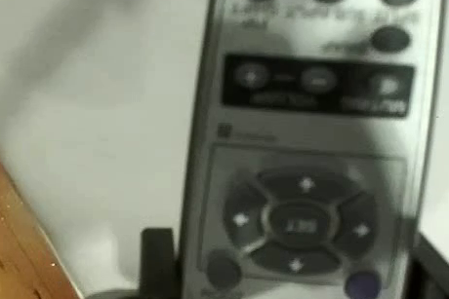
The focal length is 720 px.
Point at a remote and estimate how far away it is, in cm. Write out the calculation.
Position in the image: (319, 60)
Opposite edges: (195, 114), (427, 143)
Apparent size = sqrt((427 - 195)^2 + (143 - 114)^2) = 234 px
Real size: about 4.6 cm
Depth = focal length * real size / apparent size = 720 * 4.6 / 234 = 14.2 cm
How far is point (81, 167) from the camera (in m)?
0.270
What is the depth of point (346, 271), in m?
0.144
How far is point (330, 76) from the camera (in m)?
0.140
